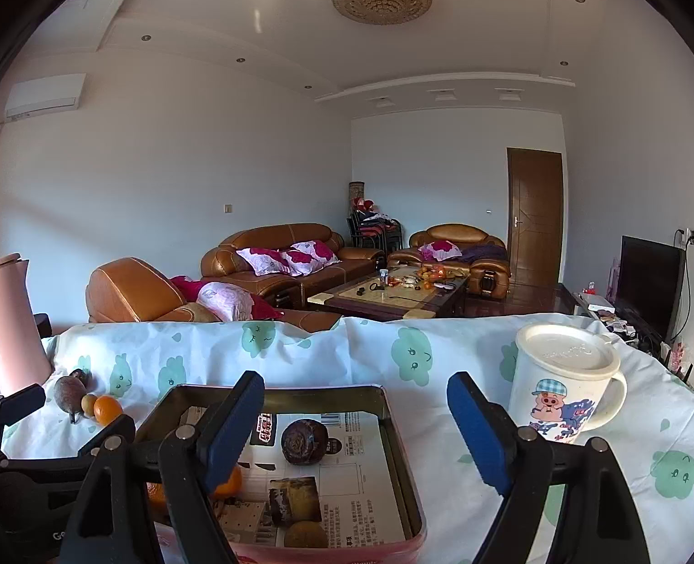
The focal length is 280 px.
- I need the actual distance from the spot at x=269, y=98 to the spot at x=479, y=264, not the on-screen one. Give it in meters. Answer in JSON.
- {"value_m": 3.33}
- I need the actual distance from the spot at x=489, y=343 to the spot at x=278, y=194, not the on-screen one. Give it in meters. Answer in JSON.
- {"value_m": 3.42}
- I need the actual distance from the spot at x=521, y=107 to the spot at x=330, y=372, not the on-screen one. Give it in meters. Answer in JSON.
- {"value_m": 4.80}
